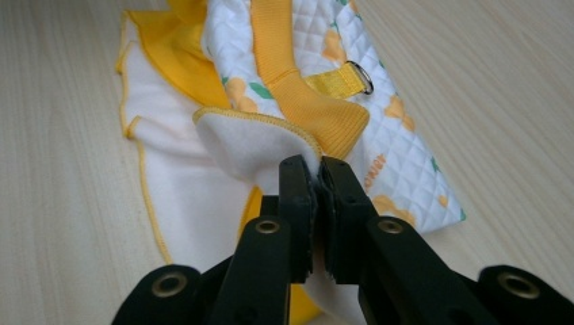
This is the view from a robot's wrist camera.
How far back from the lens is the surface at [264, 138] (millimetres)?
about 103 mm
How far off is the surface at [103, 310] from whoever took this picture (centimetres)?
about 15.1 cm
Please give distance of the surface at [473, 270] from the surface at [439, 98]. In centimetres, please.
about 12.0 cm
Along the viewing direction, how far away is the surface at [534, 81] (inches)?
about 9.1 in
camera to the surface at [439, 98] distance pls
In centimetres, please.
about 21.8 cm
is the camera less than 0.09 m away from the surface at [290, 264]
yes
